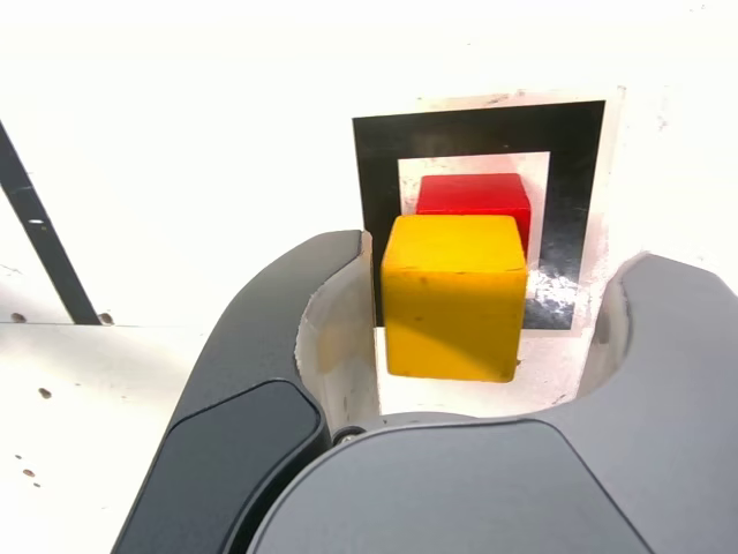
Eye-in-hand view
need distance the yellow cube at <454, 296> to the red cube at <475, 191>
6.2 cm.
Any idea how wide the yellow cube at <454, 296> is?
4.0 cm.
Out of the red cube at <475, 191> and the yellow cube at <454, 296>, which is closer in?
The yellow cube.
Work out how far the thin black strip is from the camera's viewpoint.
24.2 cm.
